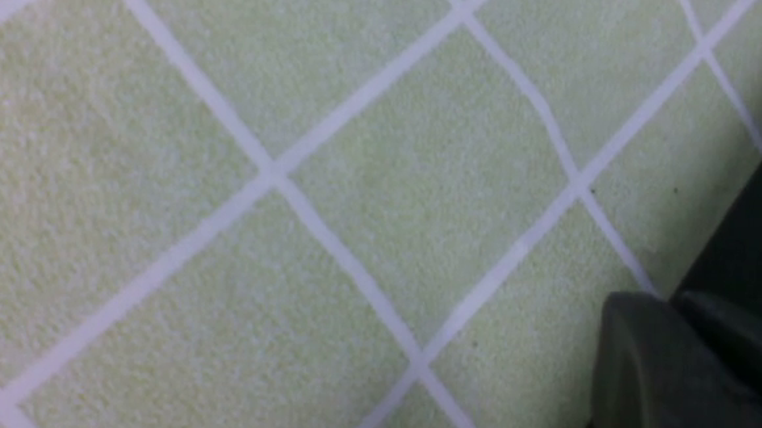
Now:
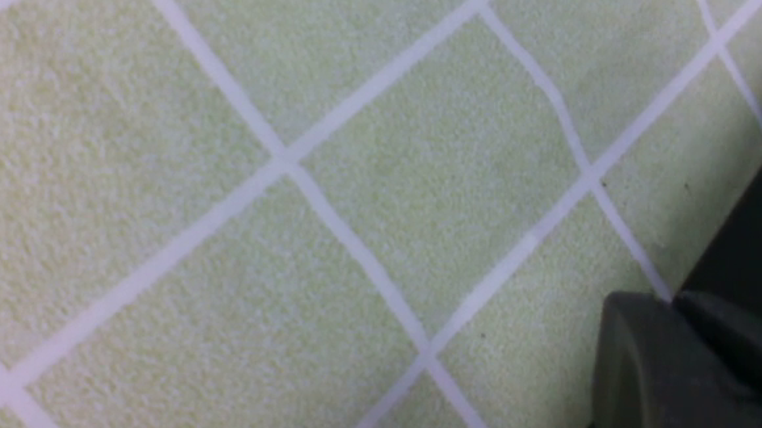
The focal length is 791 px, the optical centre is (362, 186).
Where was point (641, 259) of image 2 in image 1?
[632, 265]
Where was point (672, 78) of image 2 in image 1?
[658, 83]
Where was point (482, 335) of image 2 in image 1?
[474, 343]
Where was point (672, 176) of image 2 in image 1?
[660, 181]
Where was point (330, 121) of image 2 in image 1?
[317, 134]
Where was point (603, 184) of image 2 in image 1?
[592, 191]
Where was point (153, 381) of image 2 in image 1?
[144, 397]
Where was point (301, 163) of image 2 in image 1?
[289, 176]
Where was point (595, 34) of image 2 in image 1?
[581, 42]
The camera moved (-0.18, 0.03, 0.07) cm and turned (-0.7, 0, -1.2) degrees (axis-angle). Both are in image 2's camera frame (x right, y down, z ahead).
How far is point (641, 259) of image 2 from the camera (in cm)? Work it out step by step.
Same point in image 1: (632, 265)
Lens distortion: small
With the camera's turn undone = (632, 265) rotated by (0.7, 0, 1.2) degrees = (630, 261)
Shift in x = 630 - 641 = -11 px
Pixels from centre = 630 - 362 = 268 px
Depth = (focal length * move right - pixels from centre * move ahead) / shift = (791 * (-0.18) - 268 * 0.07) / (-11) = (-142.38 - 18.76) / (-11) = -161.14 / (-11) = 14.6 cm
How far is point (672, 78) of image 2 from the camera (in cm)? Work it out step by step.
Same point in image 1: (658, 83)
Lens distortion: small
With the camera's turn undone = (658, 83) rotated by (0.7, 0, 1.2) degrees = (661, 79)
Shift in x = 661 - 672 = -11 px
Pixels from centre = 661 - 362 = 299 px
Depth = (focal length * move right - pixels from centre * move ahead) / shift = (791 * (-0.18) - 299 * 0.07) / (-11) = (-142.38 - 20.93) / (-11) = -163.31 / (-11) = 14.8 cm
